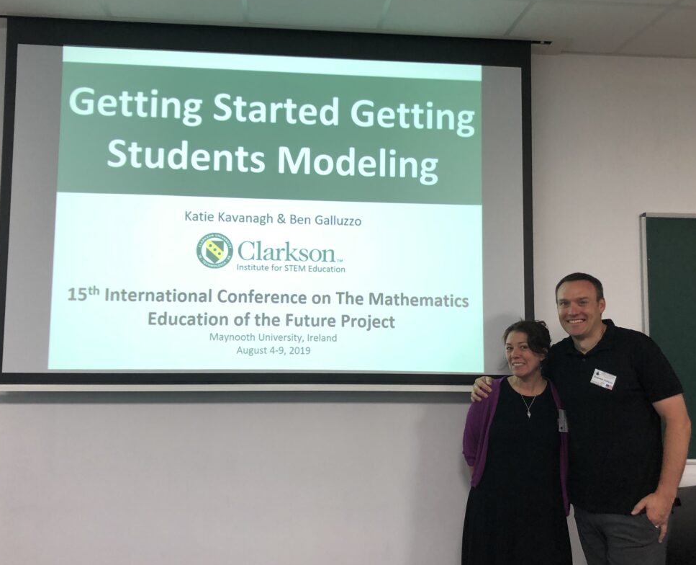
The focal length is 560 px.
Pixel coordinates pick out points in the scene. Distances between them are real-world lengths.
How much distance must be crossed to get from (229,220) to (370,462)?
4.09 feet

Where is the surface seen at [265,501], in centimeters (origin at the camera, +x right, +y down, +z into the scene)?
(-36, 96, 248)

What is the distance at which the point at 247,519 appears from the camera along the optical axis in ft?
8.10

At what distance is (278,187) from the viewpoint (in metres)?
2.52

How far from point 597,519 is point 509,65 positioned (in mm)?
1969

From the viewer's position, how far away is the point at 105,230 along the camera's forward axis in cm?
244

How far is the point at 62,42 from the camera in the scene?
8.15 ft

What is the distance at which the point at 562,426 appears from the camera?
2.05 meters

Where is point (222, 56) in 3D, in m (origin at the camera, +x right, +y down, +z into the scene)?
(-0.57, -1.02, 2.54)

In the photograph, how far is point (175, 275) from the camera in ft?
8.03

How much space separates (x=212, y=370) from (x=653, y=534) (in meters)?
1.75

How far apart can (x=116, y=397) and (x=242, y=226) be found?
36.6 inches

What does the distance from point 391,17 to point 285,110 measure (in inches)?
24.5

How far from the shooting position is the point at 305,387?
95.3 inches

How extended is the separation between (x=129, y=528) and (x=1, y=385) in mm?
806

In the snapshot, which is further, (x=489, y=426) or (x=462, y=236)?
(x=462, y=236)

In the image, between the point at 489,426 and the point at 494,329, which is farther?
the point at 494,329

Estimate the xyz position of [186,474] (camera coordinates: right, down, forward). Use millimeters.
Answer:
(-705, 838, 2467)

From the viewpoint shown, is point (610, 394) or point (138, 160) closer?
point (610, 394)

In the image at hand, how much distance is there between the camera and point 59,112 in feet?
8.10

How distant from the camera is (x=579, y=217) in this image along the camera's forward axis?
2722 millimetres
